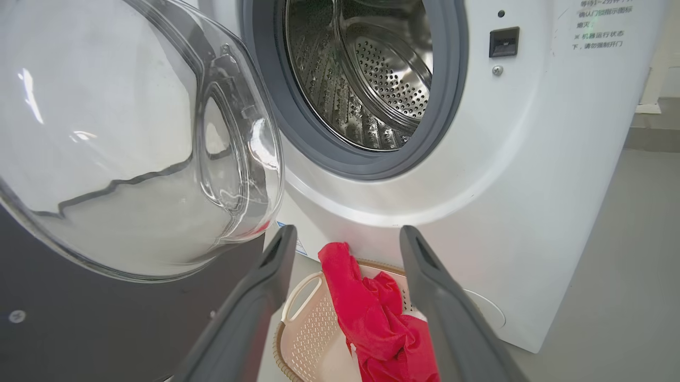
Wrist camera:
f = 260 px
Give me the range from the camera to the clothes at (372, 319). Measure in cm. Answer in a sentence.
The estimated depth of the clothes at (372, 319) from the camera is 37.8 cm.
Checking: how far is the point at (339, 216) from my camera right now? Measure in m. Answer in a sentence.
Seen from the camera, the point at (339, 216) lies at a depth of 0.492 m.
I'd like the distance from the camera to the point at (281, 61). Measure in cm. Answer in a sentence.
In camera coordinates, the point at (281, 61) has a depth of 44.9 cm.
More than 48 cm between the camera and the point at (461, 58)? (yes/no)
No.
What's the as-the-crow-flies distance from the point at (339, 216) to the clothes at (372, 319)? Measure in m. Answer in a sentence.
The segment joining the point at (339, 216) and the clothes at (372, 319) has a length of 0.186 m.
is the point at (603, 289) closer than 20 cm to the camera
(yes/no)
No.
